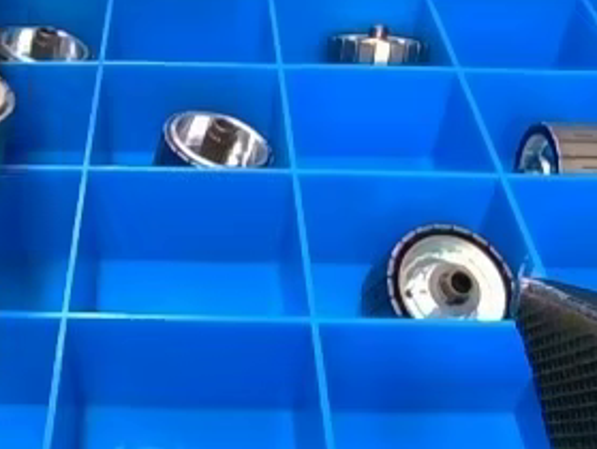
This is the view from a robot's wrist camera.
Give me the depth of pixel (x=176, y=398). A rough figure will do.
0.20 meters.
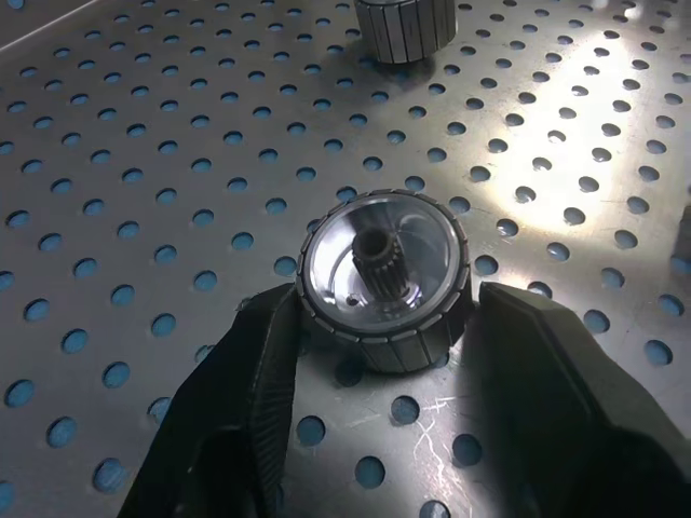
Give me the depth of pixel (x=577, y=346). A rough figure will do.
0.07 meters.
